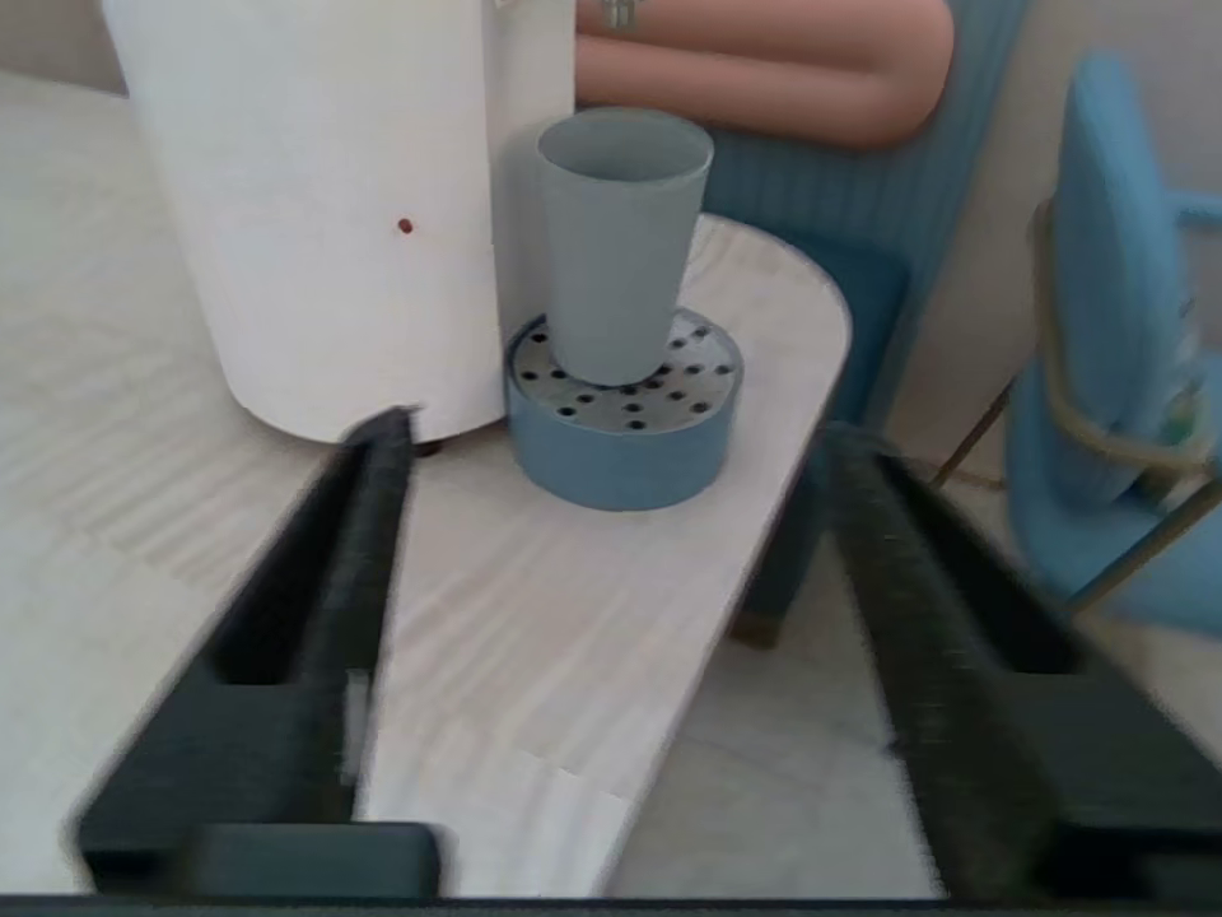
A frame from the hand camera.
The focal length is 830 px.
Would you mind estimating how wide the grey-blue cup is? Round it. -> ~7 centimeters
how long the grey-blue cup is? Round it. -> ~13 centimeters
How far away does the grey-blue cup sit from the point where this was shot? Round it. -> ~41 centimeters
